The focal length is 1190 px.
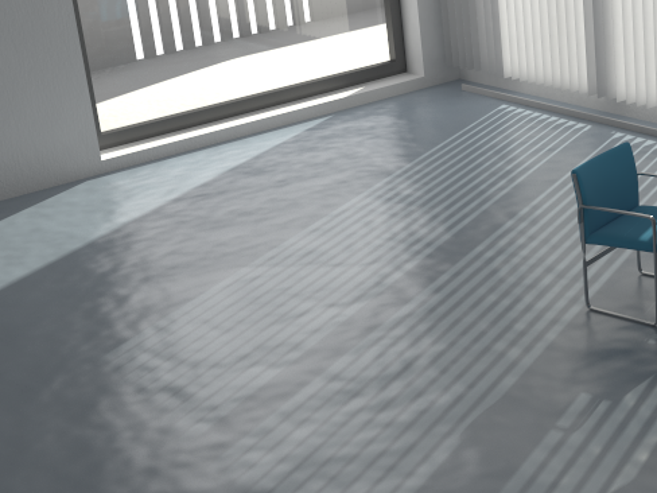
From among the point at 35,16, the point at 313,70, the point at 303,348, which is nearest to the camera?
the point at 303,348

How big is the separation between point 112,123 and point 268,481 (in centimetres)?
520

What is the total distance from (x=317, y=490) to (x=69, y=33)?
5079mm

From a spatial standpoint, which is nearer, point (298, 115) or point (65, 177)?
point (65, 177)

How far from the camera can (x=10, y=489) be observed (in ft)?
16.2

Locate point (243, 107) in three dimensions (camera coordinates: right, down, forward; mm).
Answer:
(-707, -1152, 9813)

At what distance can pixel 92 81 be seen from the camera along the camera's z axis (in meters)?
9.19

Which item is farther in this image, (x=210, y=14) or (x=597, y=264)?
(x=210, y=14)

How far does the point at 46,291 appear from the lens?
6923mm

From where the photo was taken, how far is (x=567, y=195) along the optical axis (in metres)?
7.38

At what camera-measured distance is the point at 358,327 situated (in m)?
5.96

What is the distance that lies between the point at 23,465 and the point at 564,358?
7.87 feet

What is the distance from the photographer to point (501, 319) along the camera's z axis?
5847 mm

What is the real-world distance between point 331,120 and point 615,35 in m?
2.44

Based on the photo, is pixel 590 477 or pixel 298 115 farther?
pixel 298 115

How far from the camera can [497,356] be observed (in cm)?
550

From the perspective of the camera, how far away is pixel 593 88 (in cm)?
887

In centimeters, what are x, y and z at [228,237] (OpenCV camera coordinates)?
(-62, -6, 741)

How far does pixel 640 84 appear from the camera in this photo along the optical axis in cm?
842

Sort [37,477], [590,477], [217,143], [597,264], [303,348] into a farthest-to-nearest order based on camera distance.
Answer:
[217,143], [597,264], [303,348], [37,477], [590,477]

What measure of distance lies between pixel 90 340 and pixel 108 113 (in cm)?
350

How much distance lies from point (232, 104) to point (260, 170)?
129 centimetres

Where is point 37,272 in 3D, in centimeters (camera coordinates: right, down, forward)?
(-176, 16, 723)
